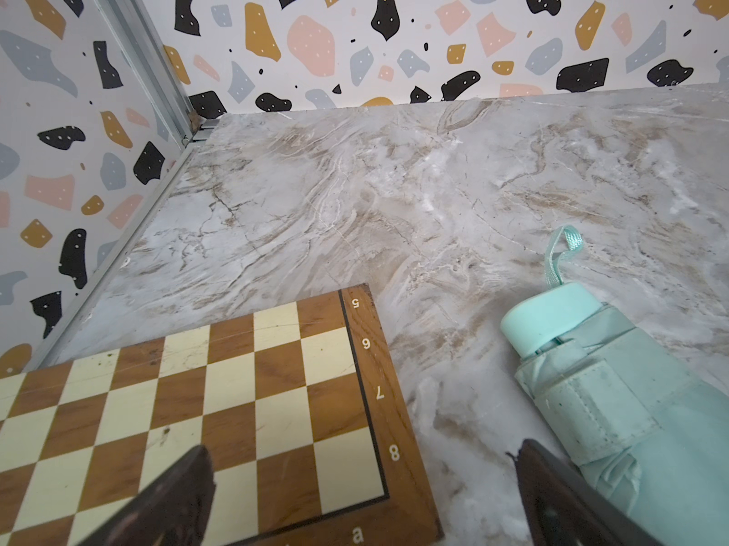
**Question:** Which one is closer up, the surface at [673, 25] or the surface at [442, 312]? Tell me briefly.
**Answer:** The surface at [442, 312] is nearer the lens.

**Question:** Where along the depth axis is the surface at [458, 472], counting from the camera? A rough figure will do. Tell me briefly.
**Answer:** Close to 15 cm.

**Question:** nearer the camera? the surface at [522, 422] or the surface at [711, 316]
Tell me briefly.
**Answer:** That's the surface at [522, 422].

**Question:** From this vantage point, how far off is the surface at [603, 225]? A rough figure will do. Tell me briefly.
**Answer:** 24 cm or so.

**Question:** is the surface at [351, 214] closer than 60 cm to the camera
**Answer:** Yes.

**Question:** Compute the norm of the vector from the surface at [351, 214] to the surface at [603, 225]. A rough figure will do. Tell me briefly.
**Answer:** Roughly 20 cm.

